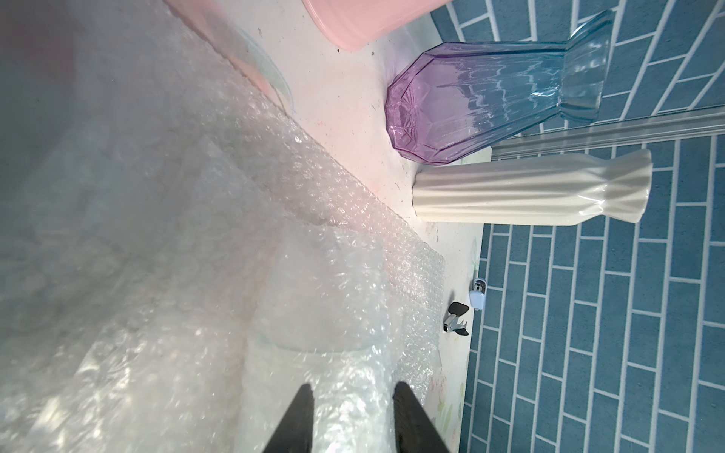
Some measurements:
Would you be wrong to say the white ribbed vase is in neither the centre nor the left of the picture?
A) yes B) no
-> B
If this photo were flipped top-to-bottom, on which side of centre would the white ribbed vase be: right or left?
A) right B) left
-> A
